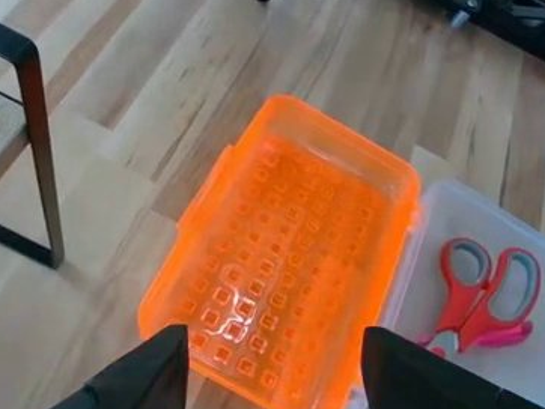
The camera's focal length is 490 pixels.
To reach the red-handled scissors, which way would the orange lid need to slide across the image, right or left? right
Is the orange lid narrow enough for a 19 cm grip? yes
